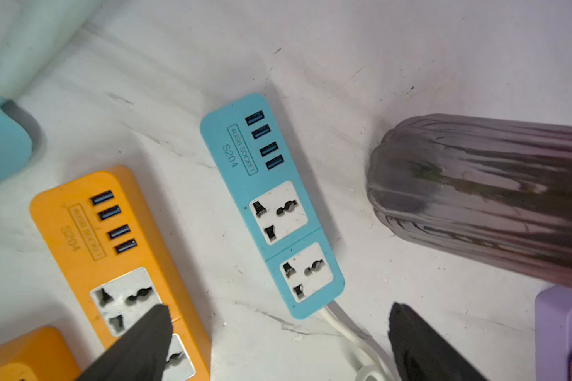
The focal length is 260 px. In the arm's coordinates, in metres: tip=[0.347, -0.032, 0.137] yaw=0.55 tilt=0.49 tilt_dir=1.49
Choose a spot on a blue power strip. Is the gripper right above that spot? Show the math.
Blue power strip: pixel (272, 204)
Going straight down, the gripper lands at: (241, 227)
Offset right in the image ≈ 0.017 m
Offset up in the image ≈ 0.022 m
Image right, in the arm's axes = (cos(yaw), sin(yaw)) = (cos(0.55), sin(0.55)) = (0.853, 0.523)
Image up, in the arm's axes = (-sin(yaw), cos(yaw)) = (-0.523, 0.853)
Move = offset right × image right + offset up × image up = 0.017 × (0.853, 0.523) + 0.022 × (-0.523, 0.853) = (0.003, 0.028) m
Target = tip + move = (0.347, -0.032) + (0.003, 0.028) = (0.350, -0.004) m
Length of the move = √(0.003² + 0.028²) = 0.028 m
Lined up (within 0.02 m)? 0.028 ≥ 0.02, so no
